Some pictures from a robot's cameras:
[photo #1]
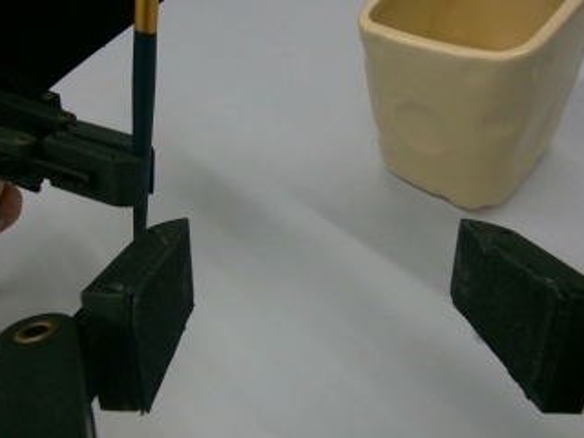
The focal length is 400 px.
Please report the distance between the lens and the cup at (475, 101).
Roughly 16.1 cm.

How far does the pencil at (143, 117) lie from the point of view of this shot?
Roughly 14.9 cm.

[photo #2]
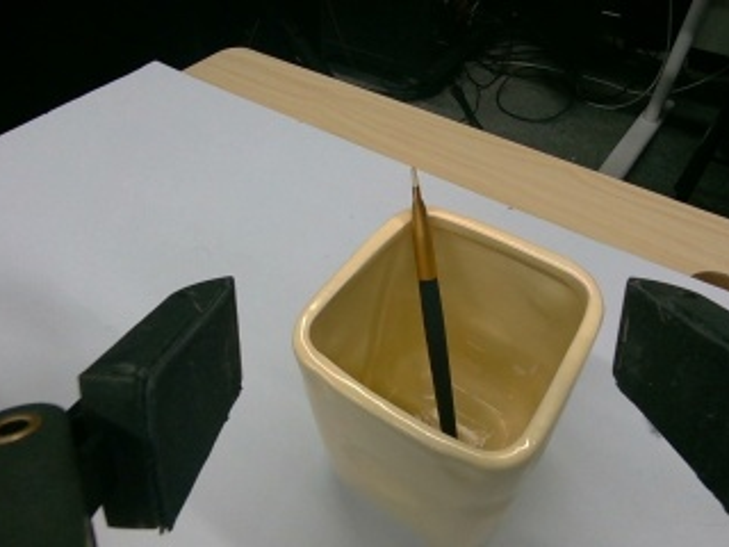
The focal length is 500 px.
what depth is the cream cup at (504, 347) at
Roughly 21.8 cm.

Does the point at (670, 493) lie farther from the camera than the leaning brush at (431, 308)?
Yes.

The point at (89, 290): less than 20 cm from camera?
No.

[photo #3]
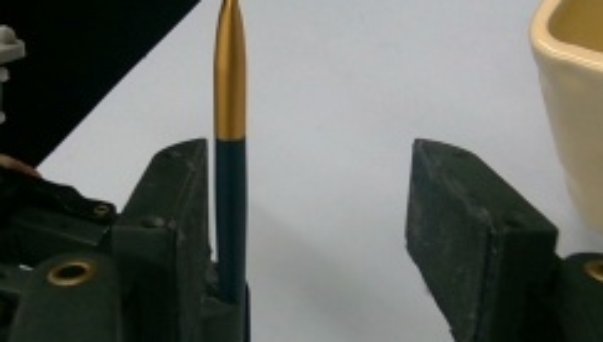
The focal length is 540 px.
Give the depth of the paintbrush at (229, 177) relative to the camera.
Roughly 13.0 cm.

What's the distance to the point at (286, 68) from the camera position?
Roughly 40.2 cm.

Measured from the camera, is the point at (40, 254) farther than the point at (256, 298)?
No.

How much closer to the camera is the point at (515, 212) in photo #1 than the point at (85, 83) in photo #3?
66.6 cm.

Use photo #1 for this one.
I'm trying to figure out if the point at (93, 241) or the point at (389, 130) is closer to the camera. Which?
The point at (389, 130).

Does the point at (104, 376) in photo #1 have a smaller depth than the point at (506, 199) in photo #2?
Yes.

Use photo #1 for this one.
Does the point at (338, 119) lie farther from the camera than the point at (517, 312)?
Yes.

